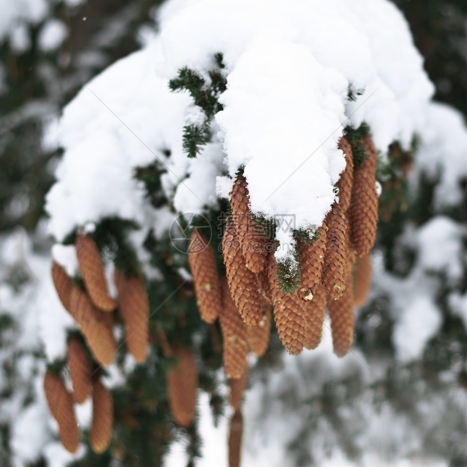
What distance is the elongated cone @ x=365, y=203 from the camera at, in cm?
approximately 57.6 centimetres

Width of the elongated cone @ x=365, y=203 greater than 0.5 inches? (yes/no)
yes

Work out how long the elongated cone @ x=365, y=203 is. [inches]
approximately 4.7 inches

